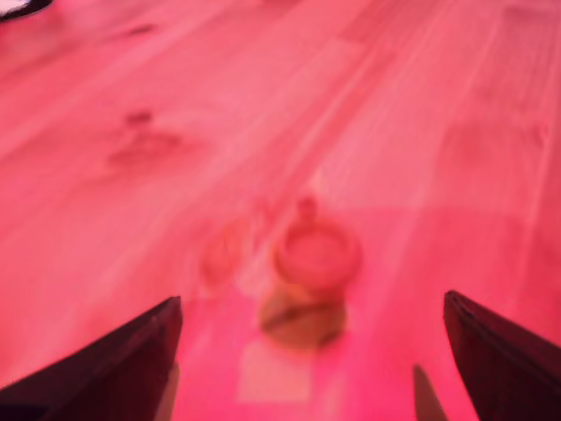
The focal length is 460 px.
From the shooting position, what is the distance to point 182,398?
0.143m

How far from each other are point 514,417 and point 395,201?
119 millimetres

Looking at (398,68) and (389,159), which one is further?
(398,68)

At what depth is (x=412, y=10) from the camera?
0.341 metres

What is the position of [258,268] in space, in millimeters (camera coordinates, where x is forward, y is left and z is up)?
(177, 8, -23)

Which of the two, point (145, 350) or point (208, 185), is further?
point (208, 185)

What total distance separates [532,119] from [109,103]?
0.756ft

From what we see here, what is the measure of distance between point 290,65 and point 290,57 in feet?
0.035

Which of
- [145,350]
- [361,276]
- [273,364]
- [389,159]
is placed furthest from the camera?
[389,159]

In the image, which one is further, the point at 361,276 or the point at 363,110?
the point at 363,110

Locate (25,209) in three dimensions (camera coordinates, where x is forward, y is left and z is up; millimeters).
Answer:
(202, 110, 0)

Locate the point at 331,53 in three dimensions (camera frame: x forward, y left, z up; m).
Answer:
(0.297, -0.033, 0.102)

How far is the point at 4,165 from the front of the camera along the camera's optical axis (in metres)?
0.223

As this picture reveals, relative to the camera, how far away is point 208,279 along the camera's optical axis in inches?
6.86

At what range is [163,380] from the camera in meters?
0.118

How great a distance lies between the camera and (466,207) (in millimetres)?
197

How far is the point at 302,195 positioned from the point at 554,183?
0.378 feet

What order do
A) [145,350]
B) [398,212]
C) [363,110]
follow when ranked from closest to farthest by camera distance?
[145,350]
[398,212]
[363,110]

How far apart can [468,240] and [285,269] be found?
87 mm

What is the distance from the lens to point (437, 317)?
6.32 inches

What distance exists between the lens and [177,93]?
0.266m

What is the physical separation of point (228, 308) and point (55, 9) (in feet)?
0.991

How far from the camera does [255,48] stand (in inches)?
11.93
